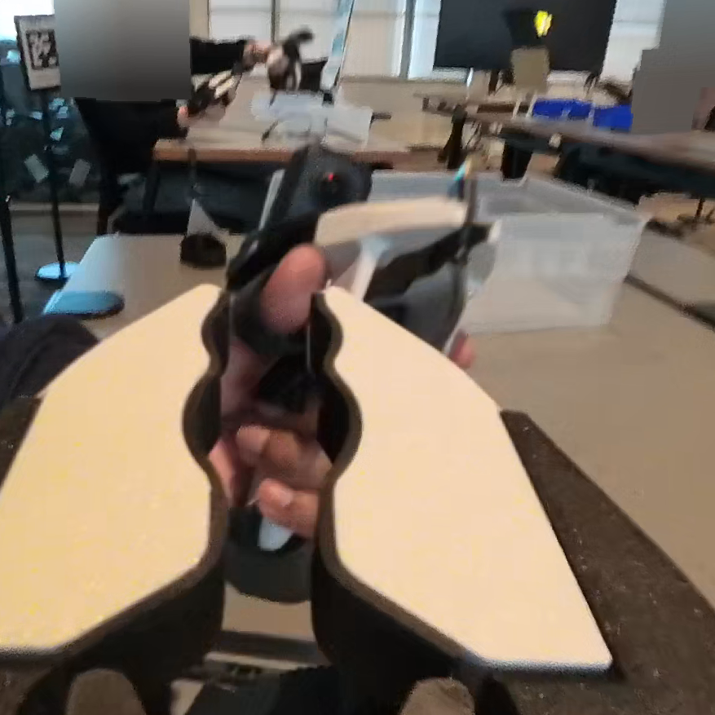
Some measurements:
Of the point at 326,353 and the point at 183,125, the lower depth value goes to the point at 326,353.
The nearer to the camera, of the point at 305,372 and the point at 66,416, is the point at 66,416.
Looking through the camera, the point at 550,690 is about 66 mm away.
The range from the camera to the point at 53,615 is 63 mm.
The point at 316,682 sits 245 mm from the camera.
